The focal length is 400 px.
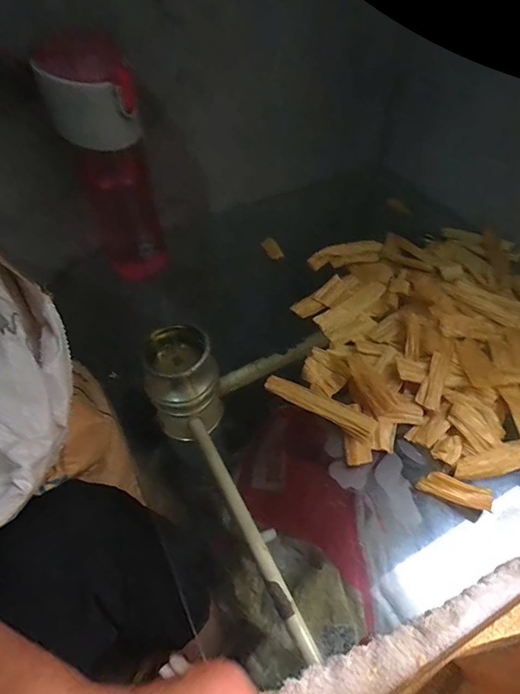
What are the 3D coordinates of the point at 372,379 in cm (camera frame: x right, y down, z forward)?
(9.9, 2.9, 35.4)

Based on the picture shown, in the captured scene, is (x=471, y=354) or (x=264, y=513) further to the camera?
(x=264, y=513)

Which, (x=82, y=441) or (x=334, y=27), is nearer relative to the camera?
(x=82, y=441)

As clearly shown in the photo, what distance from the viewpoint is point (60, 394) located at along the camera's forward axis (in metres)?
0.32

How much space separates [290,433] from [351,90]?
0.48m

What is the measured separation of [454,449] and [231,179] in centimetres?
43.4

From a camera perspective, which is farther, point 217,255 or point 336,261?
point 217,255

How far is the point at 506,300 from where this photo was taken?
427 millimetres

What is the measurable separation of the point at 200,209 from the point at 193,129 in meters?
0.10

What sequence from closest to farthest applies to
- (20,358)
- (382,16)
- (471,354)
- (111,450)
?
1. (20,358)
2. (471,354)
3. (111,450)
4. (382,16)

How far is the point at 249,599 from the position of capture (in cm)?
47.7

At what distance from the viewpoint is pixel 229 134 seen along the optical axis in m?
0.52

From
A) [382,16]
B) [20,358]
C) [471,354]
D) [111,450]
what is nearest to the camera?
[20,358]

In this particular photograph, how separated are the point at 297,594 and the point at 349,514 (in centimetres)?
13.0

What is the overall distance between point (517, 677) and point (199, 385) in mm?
325

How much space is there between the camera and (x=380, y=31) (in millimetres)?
509

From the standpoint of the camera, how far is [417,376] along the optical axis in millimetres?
355

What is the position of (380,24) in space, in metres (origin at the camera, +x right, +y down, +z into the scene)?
(0.150, -0.404, 0.505)

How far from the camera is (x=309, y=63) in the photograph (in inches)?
20.37

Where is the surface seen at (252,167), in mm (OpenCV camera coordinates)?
(-11, -251, 564)

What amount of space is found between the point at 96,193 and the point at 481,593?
457 mm

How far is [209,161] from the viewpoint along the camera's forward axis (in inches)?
20.36

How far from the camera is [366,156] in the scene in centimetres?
60.0
